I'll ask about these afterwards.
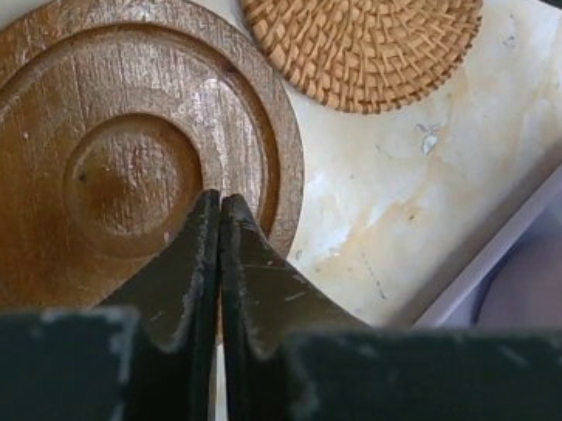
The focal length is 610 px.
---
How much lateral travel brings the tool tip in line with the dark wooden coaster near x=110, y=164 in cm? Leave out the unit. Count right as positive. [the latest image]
-3
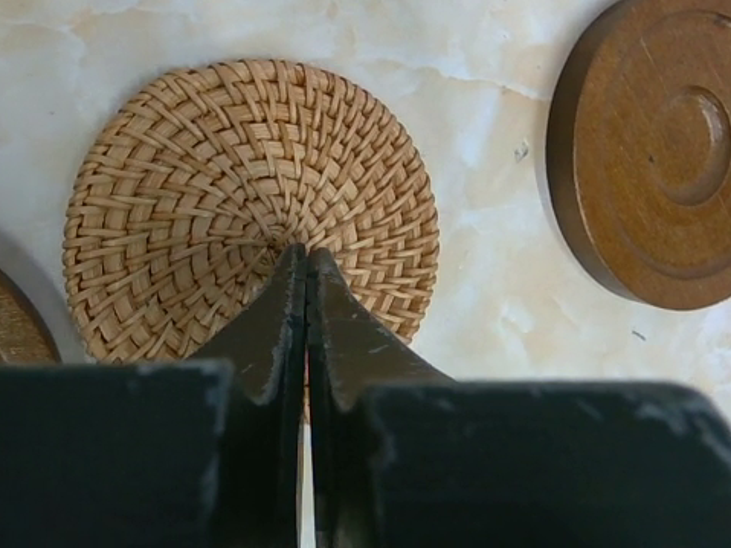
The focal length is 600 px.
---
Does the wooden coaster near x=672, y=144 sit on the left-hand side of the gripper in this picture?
nope
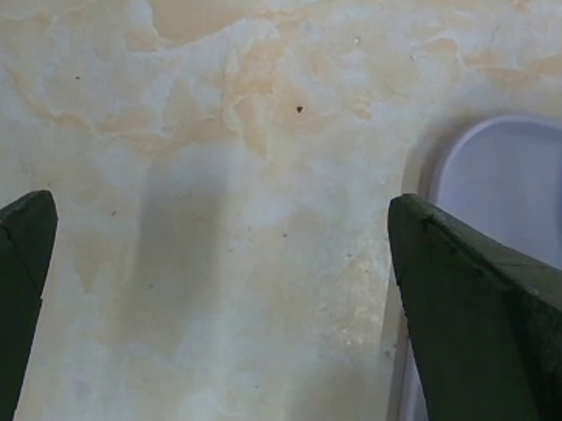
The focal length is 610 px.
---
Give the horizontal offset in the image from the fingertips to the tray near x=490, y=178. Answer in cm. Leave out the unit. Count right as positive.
10
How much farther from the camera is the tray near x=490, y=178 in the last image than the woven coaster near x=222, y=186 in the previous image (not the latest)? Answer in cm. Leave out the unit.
9
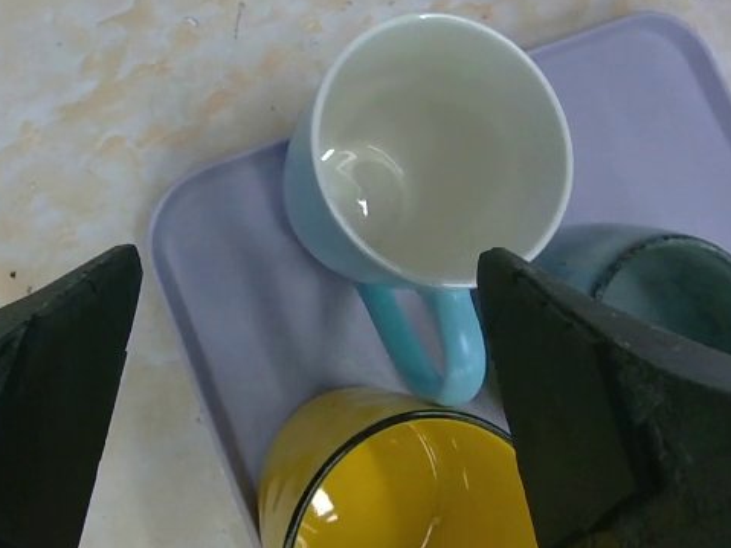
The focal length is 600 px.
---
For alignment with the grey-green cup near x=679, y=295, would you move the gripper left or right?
right
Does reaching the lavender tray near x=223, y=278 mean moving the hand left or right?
left
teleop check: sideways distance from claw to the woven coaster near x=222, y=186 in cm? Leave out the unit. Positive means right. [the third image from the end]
-2
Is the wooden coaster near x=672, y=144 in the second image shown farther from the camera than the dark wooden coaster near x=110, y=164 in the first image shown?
yep
